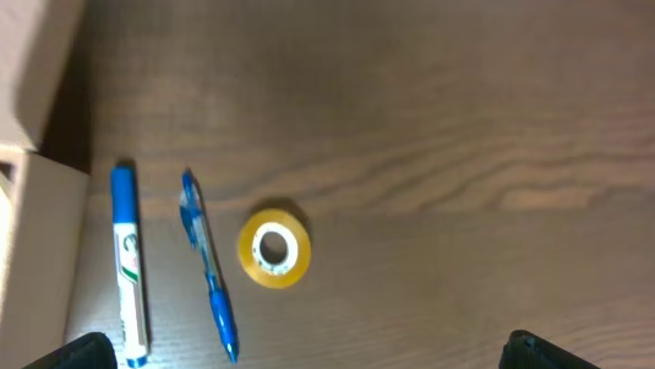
Which of the tape roll at (274, 275) or the blue pen at (192, 215) would a wiper moving downward from the image's top border reach sooner? the blue pen
Taking the top-left corner as the origin, which would have the minimum y pixel coordinate, the tape roll at (274, 275) or the blue pen at (192, 215)? the blue pen
